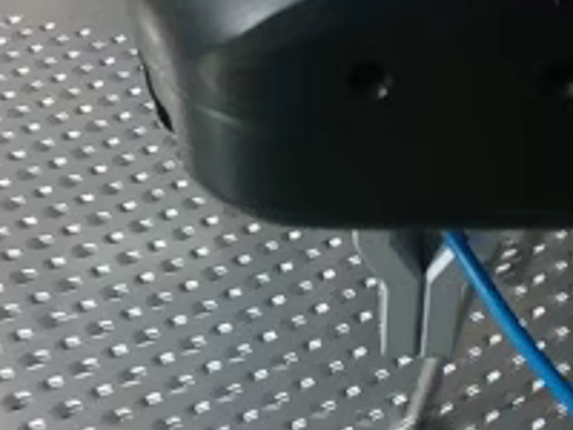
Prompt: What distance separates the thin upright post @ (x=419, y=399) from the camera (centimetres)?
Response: Depth: 33.4 cm.

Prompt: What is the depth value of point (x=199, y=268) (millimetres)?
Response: Its depth is about 402 mm.

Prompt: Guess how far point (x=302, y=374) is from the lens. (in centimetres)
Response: Roughly 36.7 cm from the viewpoint.

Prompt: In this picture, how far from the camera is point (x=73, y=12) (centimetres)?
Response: Around 52.1 cm.

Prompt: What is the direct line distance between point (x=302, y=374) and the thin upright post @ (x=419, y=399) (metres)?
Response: 0.056 m or so.

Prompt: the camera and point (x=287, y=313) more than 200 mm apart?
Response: yes

